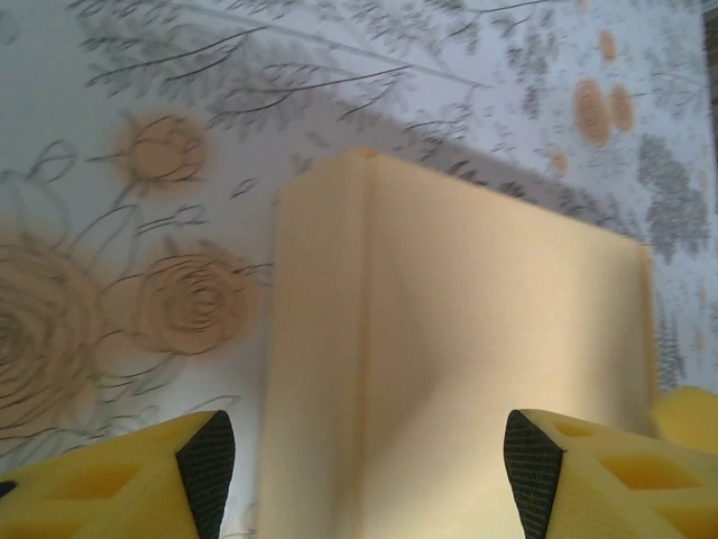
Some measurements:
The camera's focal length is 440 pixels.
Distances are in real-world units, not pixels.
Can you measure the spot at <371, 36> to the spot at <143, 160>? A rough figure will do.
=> ~9cm
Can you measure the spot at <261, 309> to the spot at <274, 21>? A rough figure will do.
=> ~9cm
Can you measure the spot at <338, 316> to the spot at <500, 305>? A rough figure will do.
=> ~5cm
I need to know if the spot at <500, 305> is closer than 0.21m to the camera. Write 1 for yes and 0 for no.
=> 1
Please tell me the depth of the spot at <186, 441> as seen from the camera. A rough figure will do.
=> 8cm, roughly.
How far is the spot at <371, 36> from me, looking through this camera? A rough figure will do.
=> The spot at <371, 36> sits about 16cm away.
